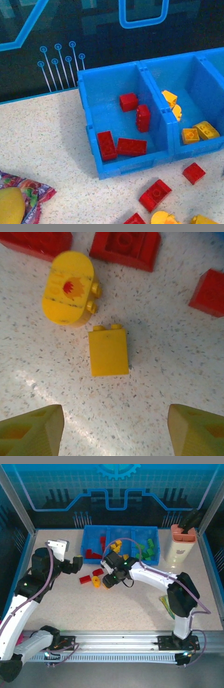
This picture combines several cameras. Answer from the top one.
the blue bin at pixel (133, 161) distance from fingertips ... 0.31 meters
